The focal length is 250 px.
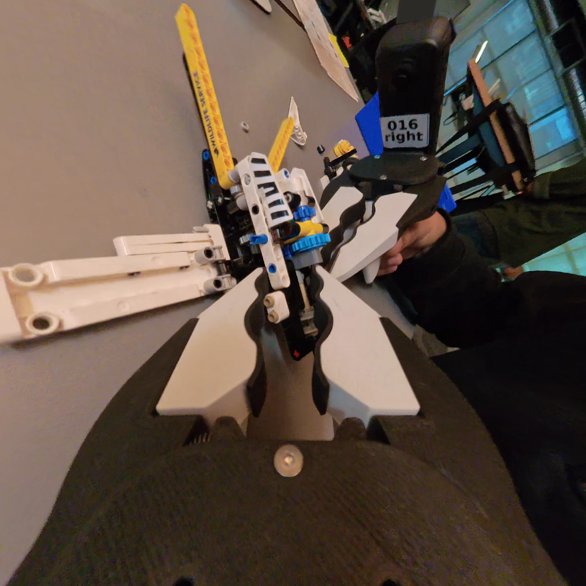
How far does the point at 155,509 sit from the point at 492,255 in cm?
195.1

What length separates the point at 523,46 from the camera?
4.411 m

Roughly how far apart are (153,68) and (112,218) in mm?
125

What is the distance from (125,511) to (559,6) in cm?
726.5

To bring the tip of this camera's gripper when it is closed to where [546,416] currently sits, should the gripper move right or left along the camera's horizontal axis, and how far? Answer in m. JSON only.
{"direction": "right", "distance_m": 0.228}

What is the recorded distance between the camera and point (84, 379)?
0.092m

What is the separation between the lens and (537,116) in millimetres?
4635

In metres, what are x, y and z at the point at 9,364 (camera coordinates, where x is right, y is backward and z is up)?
(-0.092, -0.080, -0.023)

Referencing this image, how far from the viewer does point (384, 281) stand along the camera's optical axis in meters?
0.361

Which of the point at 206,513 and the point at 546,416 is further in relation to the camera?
the point at 546,416

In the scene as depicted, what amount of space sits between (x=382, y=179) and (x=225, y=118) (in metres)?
0.141

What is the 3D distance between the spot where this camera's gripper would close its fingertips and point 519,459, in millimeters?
264

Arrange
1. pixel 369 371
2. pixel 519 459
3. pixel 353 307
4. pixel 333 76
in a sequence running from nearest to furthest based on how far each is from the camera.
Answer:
pixel 369 371
pixel 353 307
pixel 519 459
pixel 333 76

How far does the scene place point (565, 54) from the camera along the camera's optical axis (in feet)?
13.144

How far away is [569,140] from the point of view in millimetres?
4519

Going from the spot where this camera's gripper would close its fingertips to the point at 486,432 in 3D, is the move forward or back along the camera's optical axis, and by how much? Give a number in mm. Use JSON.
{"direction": "back", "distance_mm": 94}

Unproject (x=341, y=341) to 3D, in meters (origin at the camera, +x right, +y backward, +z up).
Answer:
(0.017, -0.084, -0.017)

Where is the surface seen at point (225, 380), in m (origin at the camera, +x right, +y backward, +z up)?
(-0.019, -0.071, -0.025)

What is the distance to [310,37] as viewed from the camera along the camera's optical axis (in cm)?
49.1

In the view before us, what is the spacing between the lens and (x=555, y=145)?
4.640m

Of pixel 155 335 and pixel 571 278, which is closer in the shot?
pixel 155 335

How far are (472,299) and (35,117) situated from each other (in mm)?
408

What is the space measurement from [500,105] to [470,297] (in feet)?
5.386

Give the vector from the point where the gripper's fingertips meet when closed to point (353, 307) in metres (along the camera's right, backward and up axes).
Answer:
(0.025, 0.052, -0.020)

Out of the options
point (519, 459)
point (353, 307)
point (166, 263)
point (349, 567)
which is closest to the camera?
point (349, 567)

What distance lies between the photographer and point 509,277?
4.164 m

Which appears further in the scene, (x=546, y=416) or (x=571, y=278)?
(x=571, y=278)
